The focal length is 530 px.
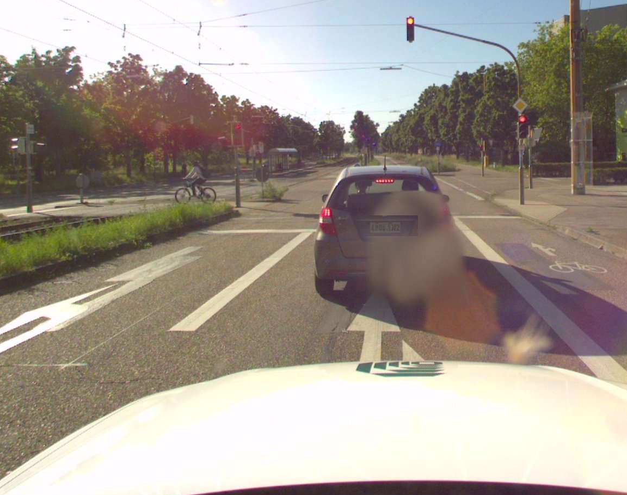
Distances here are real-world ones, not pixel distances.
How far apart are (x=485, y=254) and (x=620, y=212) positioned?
7441 millimetres

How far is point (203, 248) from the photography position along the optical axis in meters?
10.2

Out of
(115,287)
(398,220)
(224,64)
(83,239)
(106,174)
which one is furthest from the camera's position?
(106,174)

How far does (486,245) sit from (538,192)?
48.9ft

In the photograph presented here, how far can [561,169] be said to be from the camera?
40242mm

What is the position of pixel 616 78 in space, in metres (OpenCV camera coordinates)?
(31.26, -16.88, 48.57)

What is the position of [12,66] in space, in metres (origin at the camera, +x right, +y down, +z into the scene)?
(-23.57, -14.46, 44.34)

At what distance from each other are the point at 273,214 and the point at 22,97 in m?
37.9

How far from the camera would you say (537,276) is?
6.89m

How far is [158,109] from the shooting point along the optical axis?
190 ft

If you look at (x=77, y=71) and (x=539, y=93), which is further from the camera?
(x=539, y=93)

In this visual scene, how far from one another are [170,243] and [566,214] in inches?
408

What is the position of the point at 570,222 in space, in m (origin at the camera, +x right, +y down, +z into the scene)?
(6.17, -0.54, 11.93)

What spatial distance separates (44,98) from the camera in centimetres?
4300

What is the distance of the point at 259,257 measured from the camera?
9.08 m

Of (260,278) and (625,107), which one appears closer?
(260,278)

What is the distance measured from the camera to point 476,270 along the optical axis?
24.5 feet

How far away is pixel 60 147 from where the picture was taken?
4694 centimetres

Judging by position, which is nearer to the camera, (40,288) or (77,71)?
(40,288)

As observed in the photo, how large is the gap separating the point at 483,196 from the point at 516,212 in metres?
6.81

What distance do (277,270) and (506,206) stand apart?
40.5 feet

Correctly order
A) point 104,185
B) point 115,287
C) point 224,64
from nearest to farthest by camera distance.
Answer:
point 115,287 → point 224,64 → point 104,185

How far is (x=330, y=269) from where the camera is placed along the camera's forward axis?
19.3 ft
